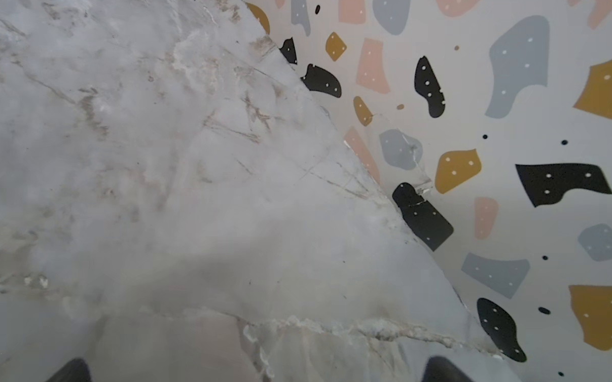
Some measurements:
Question: What is the direct line distance between the surface at (457,312) and the surface at (363,269)?
a: 7.0 centimeters b: 13.7 centimeters c: 51.9 centimeters d: 26.6 centimeters
Answer: a: 7.0 centimeters

Question: Given 17 centimeters, is the surface at (363,269) nearer the camera than that?
a: No b: Yes
Answer: a: No

Question: the surface at (393,6) further than 60 centimeters from cam
a: Yes b: No
Answer: b: No

Question: How far is the surface at (609,164) from me, looking through this camera?
a: 22.2 centimeters b: 42.4 centimeters c: 11.7 centimeters
Answer: a: 22.2 centimeters

Question: Estimate the true distance between the surface at (609,164) and the surface at (114,115).
a: 65.7 centimeters b: 43.4 centimeters c: 28.7 centimeters d: 99.4 centimeters
Answer: c: 28.7 centimeters

Question: Distance between the surface at (393,6) and the surface at (326,110) please
a: 10.1 centimeters b: 6.2 centimeters c: 3.8 centimeters d: 2.4 centimeters
Answer: a: 10.1 centimeters

Question: Identify whichever of the surface at (326,110) and the surface at (113,146) lies farther from the camera.
a: the surface at (113,146) b: the surface at (326,110)
Answer: b: the surface at (326,110)

